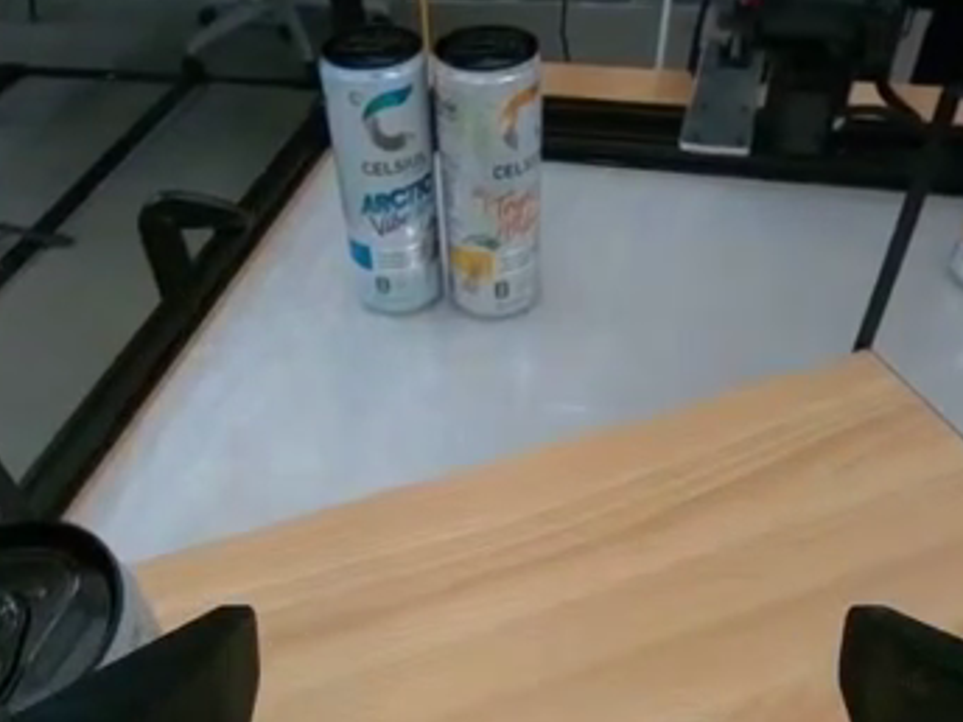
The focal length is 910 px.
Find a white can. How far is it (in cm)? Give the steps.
Pixel: (491, 102)
Endpoints: (485, 26), (500, 314)
Size in the image = √((500 − 485)² + (314 − 26)²) = 288 px
True size ≈ 16.1 cm
Depth = focal length × true size / size in the image = 910 × 16.1 / 288 = 50.9 cm
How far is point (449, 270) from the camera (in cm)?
56.1
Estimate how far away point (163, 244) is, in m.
0.633
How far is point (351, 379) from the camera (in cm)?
54.0
